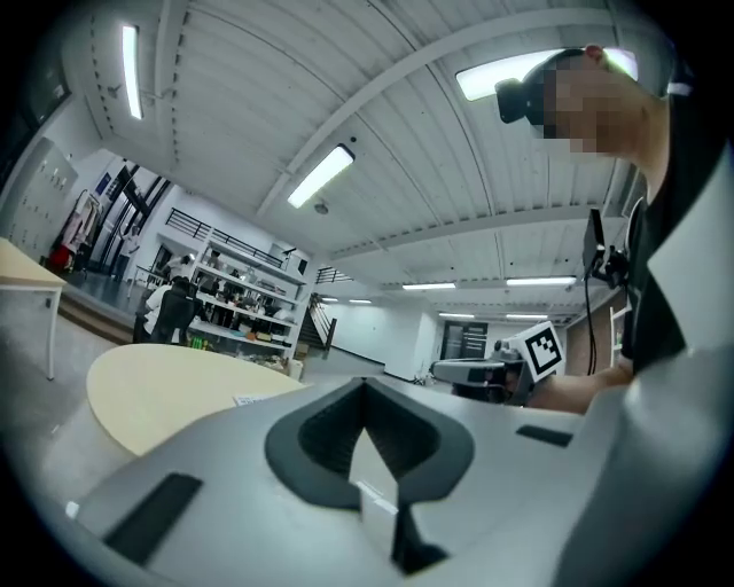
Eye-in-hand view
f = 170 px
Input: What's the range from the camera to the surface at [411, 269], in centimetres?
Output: 405.8 cm.
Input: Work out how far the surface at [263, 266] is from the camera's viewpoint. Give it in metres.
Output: Approximately 2.738 m.
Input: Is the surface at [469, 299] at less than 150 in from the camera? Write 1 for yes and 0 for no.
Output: 0
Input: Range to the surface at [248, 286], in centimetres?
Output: Depth: 242.3 cm.
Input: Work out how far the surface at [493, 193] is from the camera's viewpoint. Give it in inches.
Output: Around 61.4 in.
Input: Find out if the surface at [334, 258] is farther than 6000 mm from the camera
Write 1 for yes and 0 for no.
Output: 0
